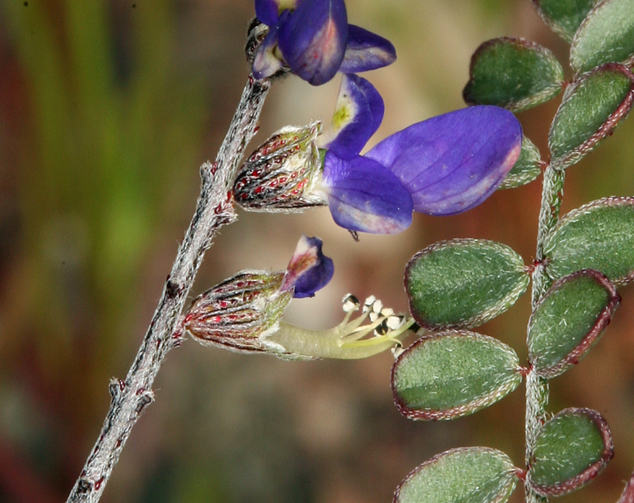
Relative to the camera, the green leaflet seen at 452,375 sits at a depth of 4.2 centimetres.
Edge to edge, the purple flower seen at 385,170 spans 0.6 centimetres.
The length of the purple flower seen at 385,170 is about 1.1 centimetres.
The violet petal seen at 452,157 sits 4.1 centimetres from the camera.
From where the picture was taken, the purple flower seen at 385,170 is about 4.3 centimetres away.
